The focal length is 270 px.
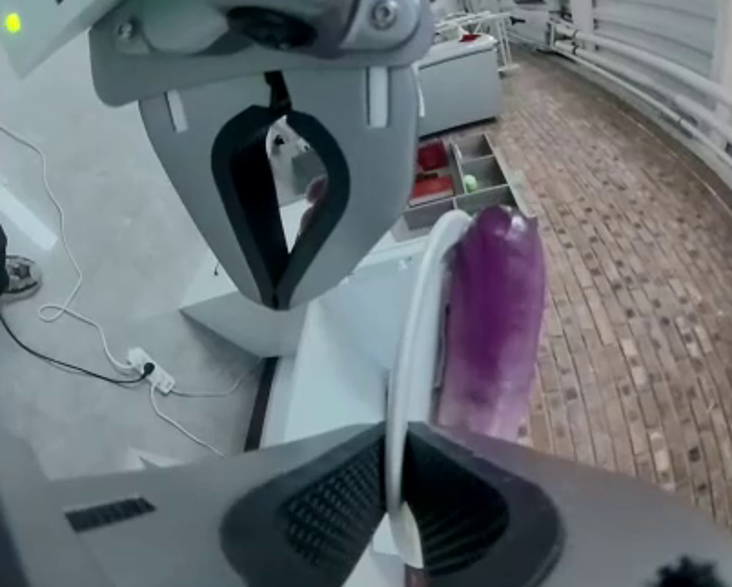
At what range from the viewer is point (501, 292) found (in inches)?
4.75

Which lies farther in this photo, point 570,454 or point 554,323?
point 554,323

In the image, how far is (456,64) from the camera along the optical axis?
136.2 centimetres

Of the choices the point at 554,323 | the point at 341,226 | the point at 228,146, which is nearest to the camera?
the point at 228,146

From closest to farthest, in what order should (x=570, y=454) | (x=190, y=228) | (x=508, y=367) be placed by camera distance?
(x=508, y=367) < (x=570, y=454) < (x=190, y=228)

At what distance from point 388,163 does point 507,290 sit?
8.5cm

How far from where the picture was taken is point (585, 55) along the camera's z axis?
141.5 centimetres

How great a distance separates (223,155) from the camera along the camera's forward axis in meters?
0.072

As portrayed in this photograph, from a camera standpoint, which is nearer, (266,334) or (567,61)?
(266,334)

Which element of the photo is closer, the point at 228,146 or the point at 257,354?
the point at 228,146

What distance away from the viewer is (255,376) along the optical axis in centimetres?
110.2

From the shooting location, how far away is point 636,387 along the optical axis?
552 mm

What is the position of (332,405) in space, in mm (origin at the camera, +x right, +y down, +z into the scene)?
(-63, 201, 480)

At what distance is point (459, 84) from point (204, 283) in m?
1.852

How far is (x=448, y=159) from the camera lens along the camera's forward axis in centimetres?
151.6

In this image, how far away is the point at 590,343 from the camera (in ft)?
2.261

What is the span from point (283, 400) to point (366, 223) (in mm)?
1073

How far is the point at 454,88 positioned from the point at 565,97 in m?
0.984

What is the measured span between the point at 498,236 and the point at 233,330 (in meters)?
1.012

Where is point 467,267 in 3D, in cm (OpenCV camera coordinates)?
(4.9, -1.3, 12.6)

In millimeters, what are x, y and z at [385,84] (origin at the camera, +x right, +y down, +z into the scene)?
(4, -53, 59)

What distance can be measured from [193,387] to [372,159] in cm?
104.5

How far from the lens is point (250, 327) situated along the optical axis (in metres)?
0.934
